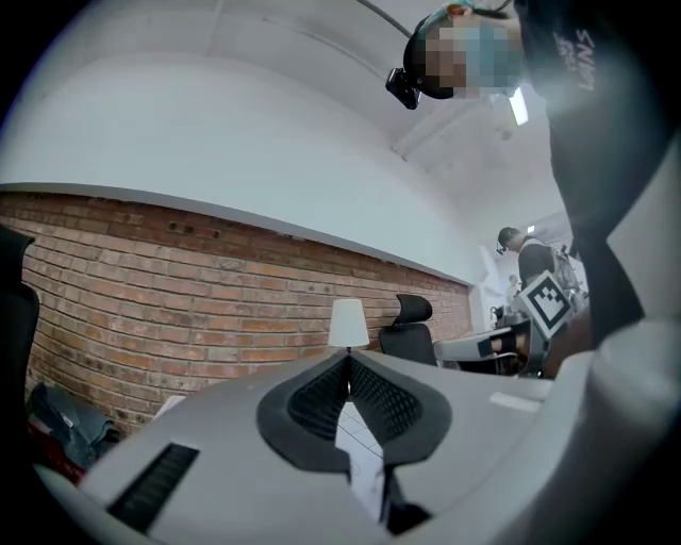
What is the direct line distance between the spot at pixel (435,157) and the spot at pixel (277,196) (centimetres)? Return JSON. -> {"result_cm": 230.9}
What is the direct line distance between the spot at pixel (491,294) and the spot at pixel (362,141) (centimetres)? Return JSON. -> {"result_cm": 421.6}
What is the direct line distance between the spot at pixel (313,132) and the spot at pixel (265,300) (centimetres)? Return JSON. -> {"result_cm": 106.1}
Is it the spot at pixel (362,141) or the spot at pixel (446,184) that's closer to the camera? Return JSON. -> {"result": "spot at pixel (362,141)"}
Find the distance between the spot at pixel (265,300) and the camera. Answer in centimetres. Return JSON. -> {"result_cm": 61.6}
